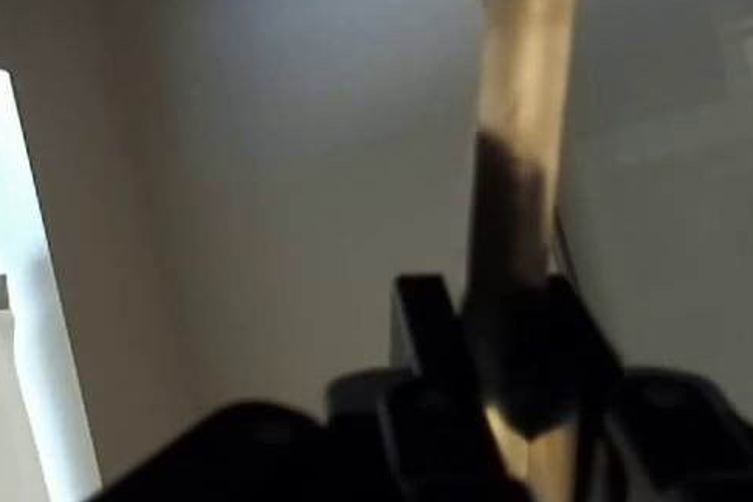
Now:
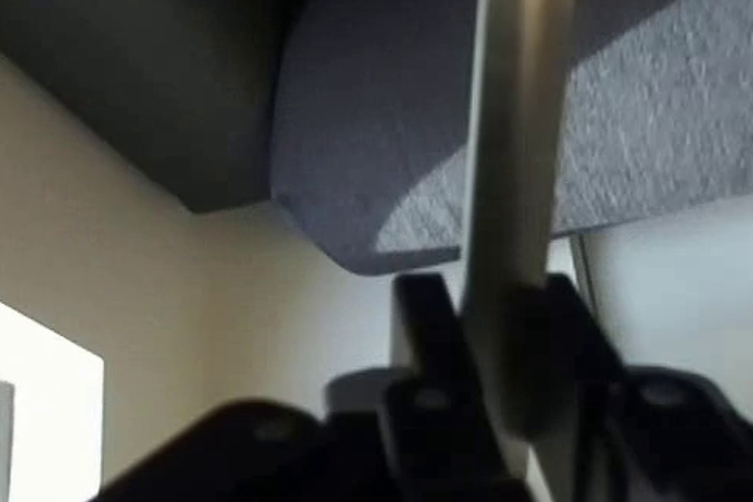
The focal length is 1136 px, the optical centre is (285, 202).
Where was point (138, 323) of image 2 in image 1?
[33, 26]
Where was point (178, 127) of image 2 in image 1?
out of view
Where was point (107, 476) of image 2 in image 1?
[42, 181]
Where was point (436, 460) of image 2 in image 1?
on the gripper
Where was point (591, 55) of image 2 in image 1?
out of view
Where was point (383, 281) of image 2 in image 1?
out of view
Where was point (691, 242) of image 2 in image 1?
out of view
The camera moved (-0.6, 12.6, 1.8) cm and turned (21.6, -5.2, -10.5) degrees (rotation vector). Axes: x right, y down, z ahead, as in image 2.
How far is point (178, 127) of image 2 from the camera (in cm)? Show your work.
In image 1: out of view, so can't triangulate
Depth by eye ≈ 142.2 cm
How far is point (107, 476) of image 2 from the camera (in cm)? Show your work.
In image 1: (42, 181)
Lens distortion: small
Without the rotation = (42, 181) rotated by (-21.6, 5.2, 10.5) degrees = (105, 584)
Disparity in y = 584 - 476 = 108 px
Pixels from centre = 584 - 202 = 382 px
Depth = (focal length · move down - pixels from centre · move ahead) / disparity = (1136 · 12.6 - 382 · 1.8) / 108 = (14313.6 - 687.6) / 108 = 13626 / 108 = 126.2 cm
